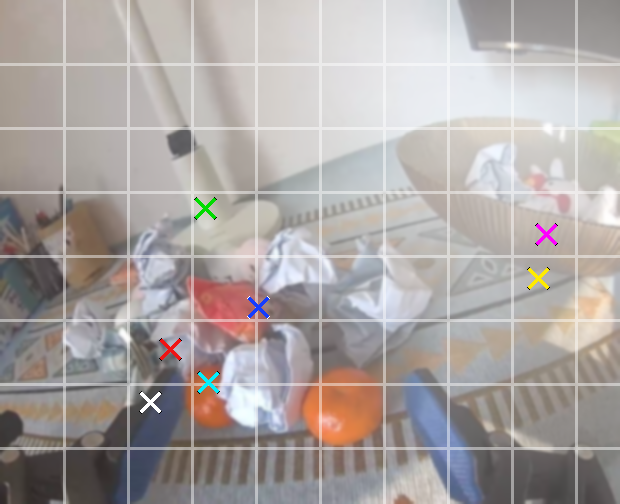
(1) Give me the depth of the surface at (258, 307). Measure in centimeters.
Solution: 17.8
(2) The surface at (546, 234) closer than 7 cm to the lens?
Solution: no
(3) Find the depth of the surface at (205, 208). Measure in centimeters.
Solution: 38.6
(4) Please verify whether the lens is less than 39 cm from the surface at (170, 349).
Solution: yes
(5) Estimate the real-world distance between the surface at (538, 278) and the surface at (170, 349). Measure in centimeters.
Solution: 26.2
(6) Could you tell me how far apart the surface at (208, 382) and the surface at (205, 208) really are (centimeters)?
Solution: 26.6
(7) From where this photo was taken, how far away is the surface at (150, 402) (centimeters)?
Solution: 8.1
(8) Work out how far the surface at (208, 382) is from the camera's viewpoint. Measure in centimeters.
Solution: 16.5
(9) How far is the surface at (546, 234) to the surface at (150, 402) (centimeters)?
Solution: 19.0
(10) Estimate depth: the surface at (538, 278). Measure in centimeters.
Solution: 19.9
